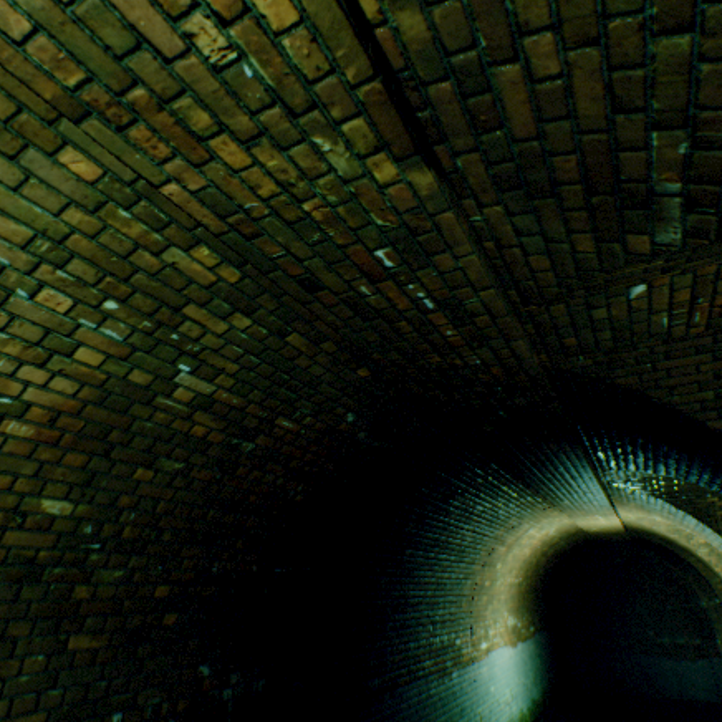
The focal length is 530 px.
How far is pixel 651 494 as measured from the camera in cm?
799

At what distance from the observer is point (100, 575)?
9.72 feet

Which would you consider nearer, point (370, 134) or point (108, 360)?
point (370, 134)

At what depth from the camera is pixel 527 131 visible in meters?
1.68

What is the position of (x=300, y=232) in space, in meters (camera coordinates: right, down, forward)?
(-0.24, -0.48, 1.97)

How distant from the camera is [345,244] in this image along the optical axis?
2.06 metres

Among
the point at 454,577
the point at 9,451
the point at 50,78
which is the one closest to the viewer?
the point at 50,78

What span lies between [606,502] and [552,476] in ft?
9.52

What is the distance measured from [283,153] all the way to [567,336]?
7.35 ft

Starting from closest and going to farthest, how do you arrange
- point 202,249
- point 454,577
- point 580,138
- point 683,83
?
point 683,83 < point 580,138 < point 202,249 < point 454,577

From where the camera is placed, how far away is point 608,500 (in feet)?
28.9

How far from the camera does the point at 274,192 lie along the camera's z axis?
5.77 feet

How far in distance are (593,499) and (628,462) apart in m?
2.67

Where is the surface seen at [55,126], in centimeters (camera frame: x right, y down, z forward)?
(-94, -72, 153)

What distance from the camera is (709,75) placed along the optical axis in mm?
1337

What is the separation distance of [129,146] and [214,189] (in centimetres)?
30

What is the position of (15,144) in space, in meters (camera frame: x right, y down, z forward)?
(-1.08, -0.68, 1.53)

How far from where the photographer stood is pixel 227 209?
182 cm

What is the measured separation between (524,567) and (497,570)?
96.6 inches

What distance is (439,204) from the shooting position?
189cm

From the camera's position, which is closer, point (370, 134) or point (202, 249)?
point (370, 134)

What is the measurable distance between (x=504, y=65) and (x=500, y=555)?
35.1 feet

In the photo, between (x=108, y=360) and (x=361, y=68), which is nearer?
(x=361, y=68)
